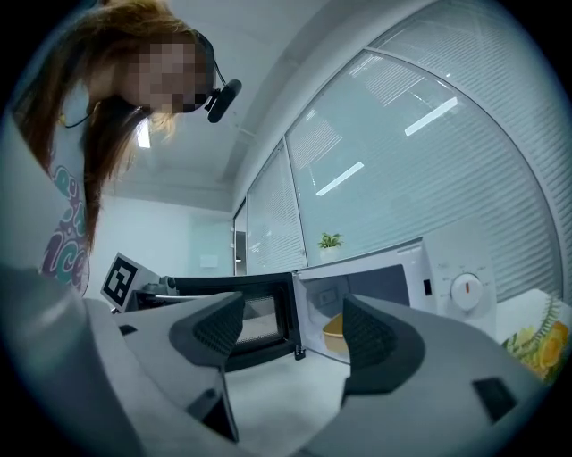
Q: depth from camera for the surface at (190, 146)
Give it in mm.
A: 1967 mm.
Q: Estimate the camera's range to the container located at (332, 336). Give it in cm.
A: 21.9 cm.
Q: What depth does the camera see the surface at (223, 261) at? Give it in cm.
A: 225.8 cm.
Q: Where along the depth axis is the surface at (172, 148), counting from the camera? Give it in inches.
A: 73.3 in.
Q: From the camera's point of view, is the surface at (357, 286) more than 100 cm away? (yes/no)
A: No.
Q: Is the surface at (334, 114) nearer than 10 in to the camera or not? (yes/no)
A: No.
